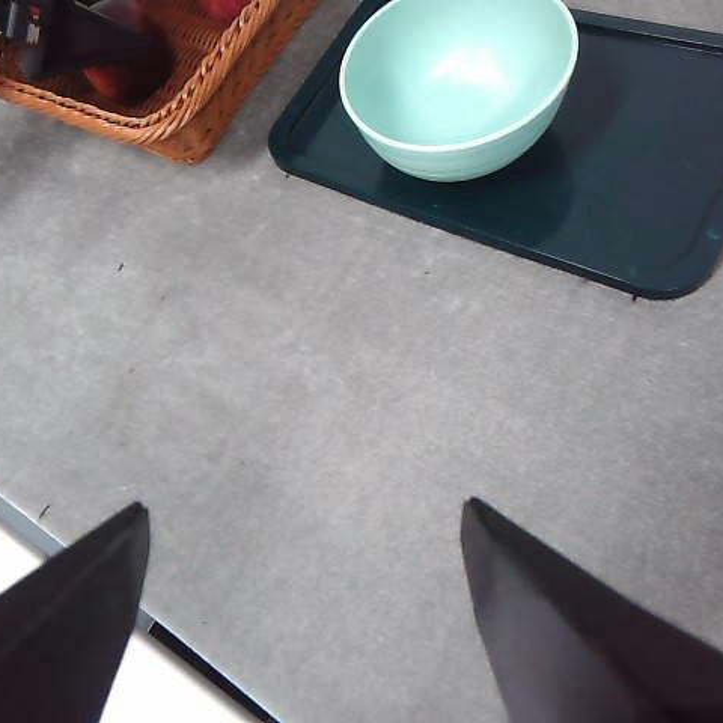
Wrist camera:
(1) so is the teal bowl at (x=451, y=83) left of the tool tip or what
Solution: no
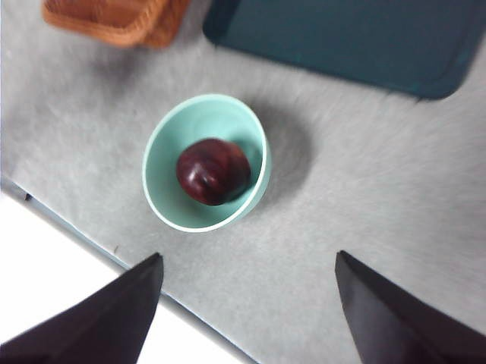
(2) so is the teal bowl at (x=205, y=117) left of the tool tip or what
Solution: yes
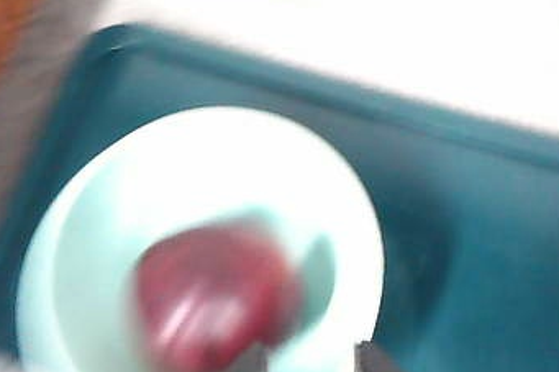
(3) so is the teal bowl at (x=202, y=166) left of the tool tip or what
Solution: yes
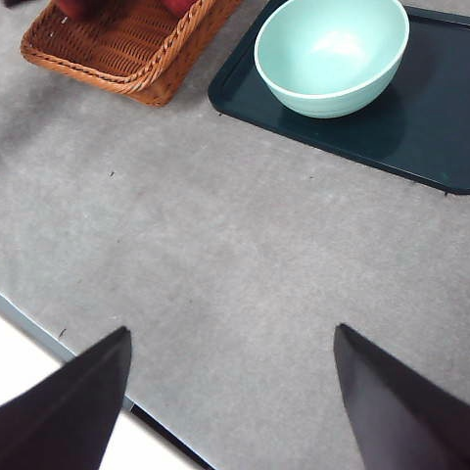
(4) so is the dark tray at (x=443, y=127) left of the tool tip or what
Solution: no
